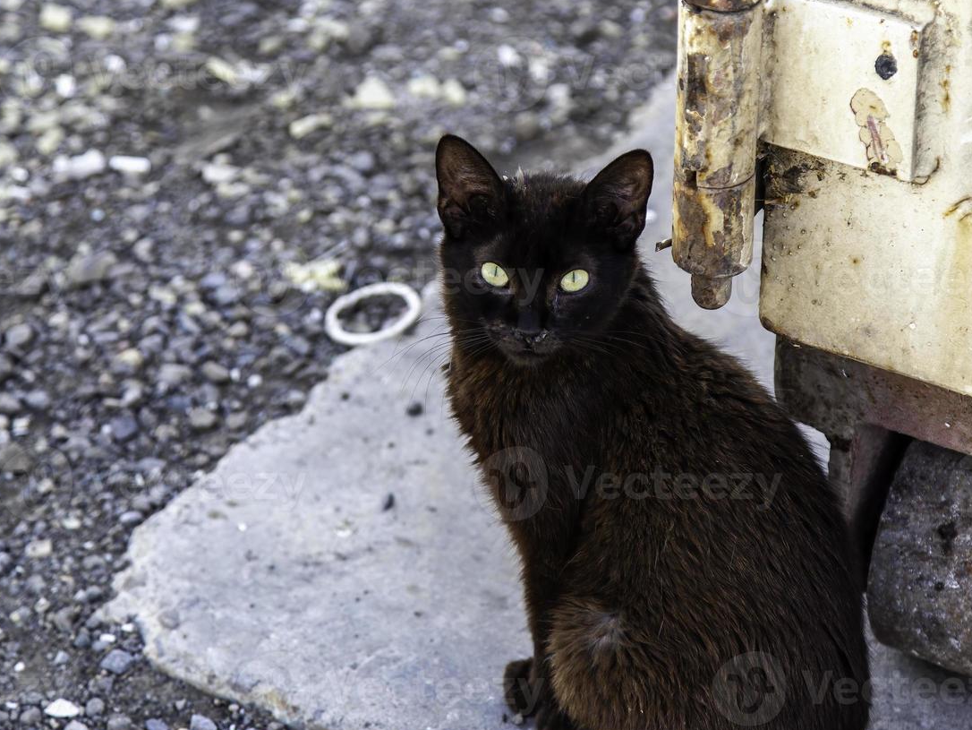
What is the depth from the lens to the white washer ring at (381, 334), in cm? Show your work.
Edge pixels: (323, 328), (421, 300)
Actual size across the line of sight ≈ 28.3 cm
Size in the image = √((421 - 323)² + (328 - 300)²) = 102 px
Focal length ≈ 1420 px
Depth = focal length × actual size / size in the image = 1420 × 28.3 / 102 = 394.0 cm
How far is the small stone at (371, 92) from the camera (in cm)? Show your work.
Edge pixels: (347, 99), (395, 99)
Actual size across the line of sight ≈ 16.3 cm
Size in the image = 395 - 347 = 48 px
Depth = focal length × actual size / size in the image = 1420 × 16.3 / 48 = 482.2 cm
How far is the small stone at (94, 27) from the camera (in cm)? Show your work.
Edge pixels: (76, 24), (116, 25)
Actual size across the line of sight ≈ 14.4 cm
Size in the image = √((116 - 76)² + (25 - 24)²) = 40 px
Depth = focal length × actual size / size in the image = 1420 × 14.4 / 40 = 511.2 cm
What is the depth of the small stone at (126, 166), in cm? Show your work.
Edge pixels: (107, 163), (151, 167)
Actual size across the line of sight ≈ 13.9 cm
Size in the image = √((151 - 107)² + (167 - 163)²) = 44 px
Depth = focal length × actual size / size in the image = 1420 × 13.9 / 44 = 448.6 cm
